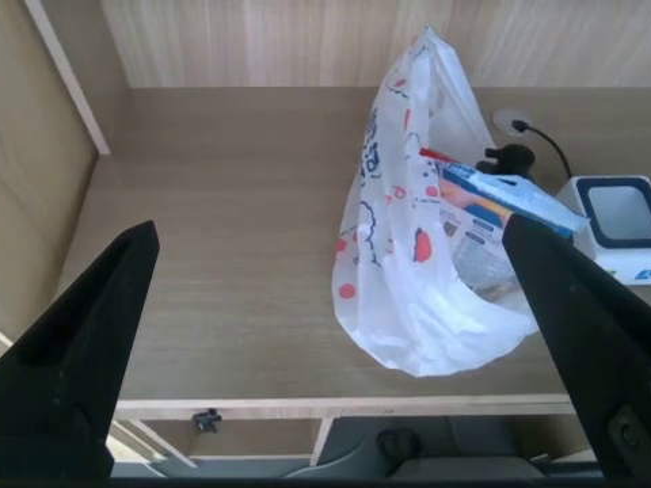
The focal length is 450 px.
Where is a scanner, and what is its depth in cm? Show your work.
Location: (621, 225)
Endpoints: (597, 175), (646, 285)
Size in pixels = sqrt((646 - 597)^2 + (285 - 175)^2) = 120 px
True size ≈ 13.3 cm
Distance = focal length * true size / size in pixels = 450 * 13.3 / 120 = 49.9 cm
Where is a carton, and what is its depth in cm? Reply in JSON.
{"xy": [502, 201], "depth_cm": 40.0}
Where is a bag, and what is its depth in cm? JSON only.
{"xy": [410, 271], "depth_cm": 39.8}
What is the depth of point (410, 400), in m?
0.436
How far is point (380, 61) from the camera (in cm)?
65.2
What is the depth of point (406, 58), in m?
0.514
